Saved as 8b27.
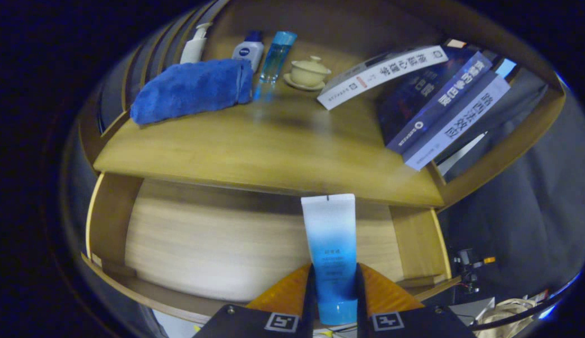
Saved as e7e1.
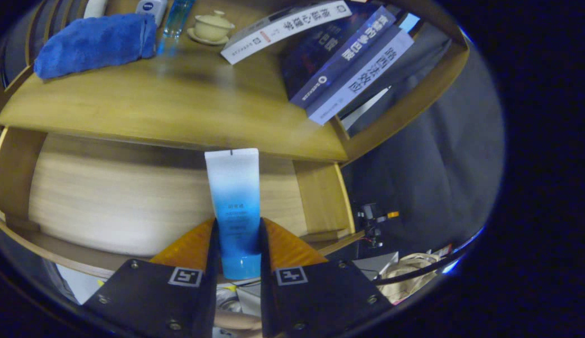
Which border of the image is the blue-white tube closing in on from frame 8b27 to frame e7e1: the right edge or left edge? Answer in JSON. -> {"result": "left edge"}
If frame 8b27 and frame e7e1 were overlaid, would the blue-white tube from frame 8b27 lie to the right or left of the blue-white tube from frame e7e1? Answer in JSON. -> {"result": "right"}
